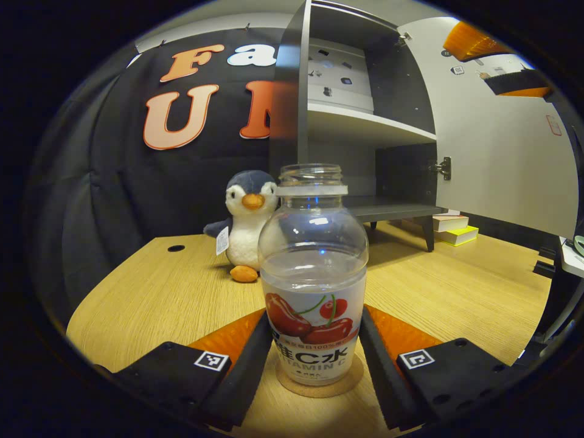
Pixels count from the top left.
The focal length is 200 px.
1. What distance separates the table @ <168, 298> from the camera, in millimetres?
The depth is 282 mm.
2. Depth check: which is nearer the camera, the penguin @ <246, 222> or the bottle @ <313, 286>?
The bottle sits closer.
3. Which one is more in the foreground, the spot at <432, 109> or the spot at <441, 215>?
Pretty sure it's the spot at <432, 109>.
4. How much distance separates the camera from the spot at <434, 190>, in millimetres?
371 mm, roughly.
5. The spot at <414, 285> is less than 470 mm from camera, true?
Yes
6. As seen in the photo, which lies farther from the camera: the spot at <445, 117> or the spot at <336, 258>?
The spot at <445, 117>, it's more distant.
7. What's the distance from my viewpoint to the spot at <302, 344>, in millimetres?
Its depth is about 96 mm.
8. If I drew a straight line from the penguin @ <246, 222> to the table @ <168, 298>, how long would it be, in millimetres?
Somewhere around 230 mm.
